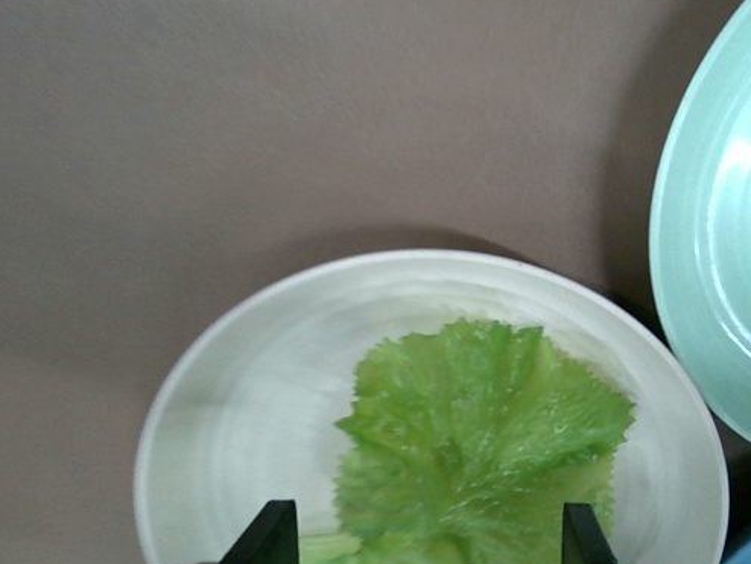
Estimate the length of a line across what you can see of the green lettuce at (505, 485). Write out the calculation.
Physical size: about 10.4 cm
Endpoints: (349, 452), (611, 508)
Size in pixels = sqrt((611 - 349)^2 + (508 - 452)^2) = 268 px
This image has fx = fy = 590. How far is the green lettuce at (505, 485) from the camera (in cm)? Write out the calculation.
Distance = focal length * physical size / size in pixels = 590 * 10.4 / 268 = 22.9 cm
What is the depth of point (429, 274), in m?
0.197
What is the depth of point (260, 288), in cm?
22.4
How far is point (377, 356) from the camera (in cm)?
21.6
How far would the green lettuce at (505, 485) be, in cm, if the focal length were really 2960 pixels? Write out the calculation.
Distance = focal length * physical size / size in pixels = 2960 * 10.4 / 268 = 114.9 cm
